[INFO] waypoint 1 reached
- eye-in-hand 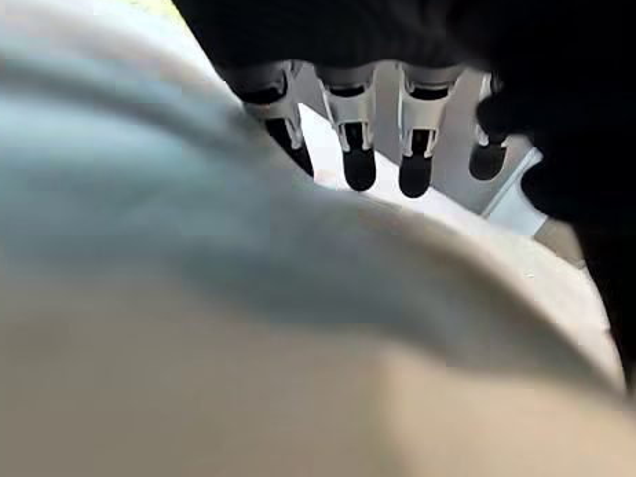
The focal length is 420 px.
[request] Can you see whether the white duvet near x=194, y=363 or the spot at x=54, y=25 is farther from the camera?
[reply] the spot at x=54, y=25
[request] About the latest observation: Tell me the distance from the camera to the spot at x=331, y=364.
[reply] 0.069 m
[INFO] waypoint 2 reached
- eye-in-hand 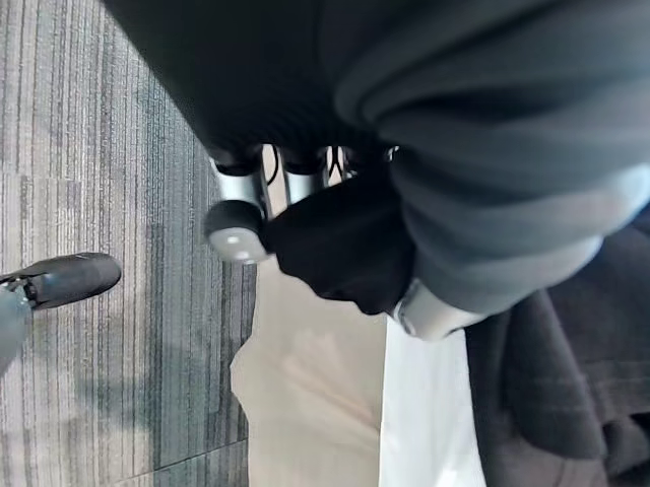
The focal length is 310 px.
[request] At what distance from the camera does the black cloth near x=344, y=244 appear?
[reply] 0.096 m
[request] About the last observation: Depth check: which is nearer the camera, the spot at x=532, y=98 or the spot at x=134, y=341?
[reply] the spot at x=532, y=98
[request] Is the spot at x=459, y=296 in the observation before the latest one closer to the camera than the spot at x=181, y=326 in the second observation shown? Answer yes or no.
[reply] yes
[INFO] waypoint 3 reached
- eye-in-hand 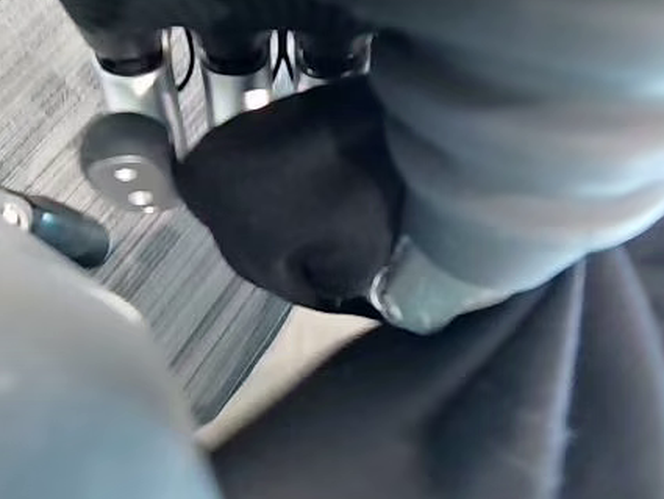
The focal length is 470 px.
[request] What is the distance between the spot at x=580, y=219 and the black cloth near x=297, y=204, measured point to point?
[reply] 0.053 m
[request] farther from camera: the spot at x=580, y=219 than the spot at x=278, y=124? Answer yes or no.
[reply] no
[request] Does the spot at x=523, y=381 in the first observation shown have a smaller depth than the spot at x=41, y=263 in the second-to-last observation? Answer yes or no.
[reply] yes
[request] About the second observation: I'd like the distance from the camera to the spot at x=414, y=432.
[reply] 0.217 m
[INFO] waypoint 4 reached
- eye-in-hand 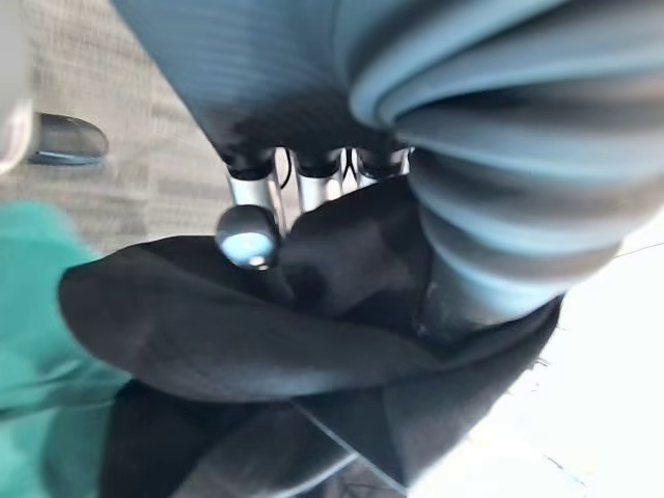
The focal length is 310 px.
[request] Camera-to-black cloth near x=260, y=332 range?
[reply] 0.087 m
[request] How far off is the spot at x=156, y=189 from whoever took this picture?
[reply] 0.657 m
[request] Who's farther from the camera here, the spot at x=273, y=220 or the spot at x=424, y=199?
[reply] the spot at x=273, y=220
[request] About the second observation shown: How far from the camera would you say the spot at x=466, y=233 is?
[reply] 0.067 m
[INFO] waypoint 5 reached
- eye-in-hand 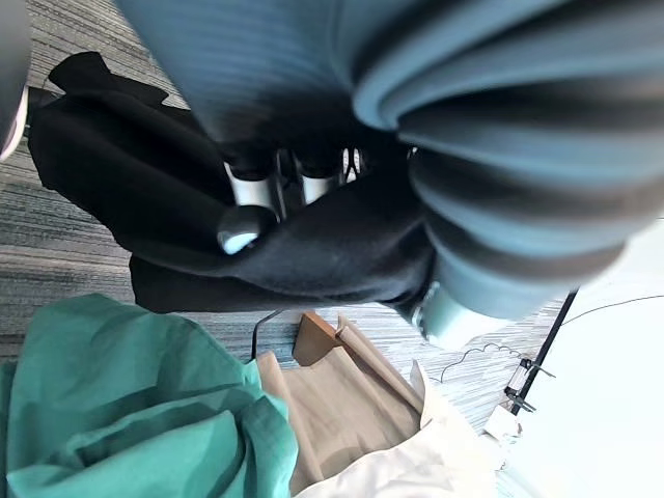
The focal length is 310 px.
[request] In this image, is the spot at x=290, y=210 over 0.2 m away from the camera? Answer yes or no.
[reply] no
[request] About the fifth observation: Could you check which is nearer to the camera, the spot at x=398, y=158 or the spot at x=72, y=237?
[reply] the spot at x=398, y=158
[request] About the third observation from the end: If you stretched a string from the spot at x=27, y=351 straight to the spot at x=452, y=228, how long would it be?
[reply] 0.078 m
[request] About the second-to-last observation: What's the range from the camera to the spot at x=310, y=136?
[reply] 0.079 m
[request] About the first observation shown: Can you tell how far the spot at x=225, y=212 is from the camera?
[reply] 0.088 m
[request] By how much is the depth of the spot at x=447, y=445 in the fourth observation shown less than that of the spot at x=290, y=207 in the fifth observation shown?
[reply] 0.063 m
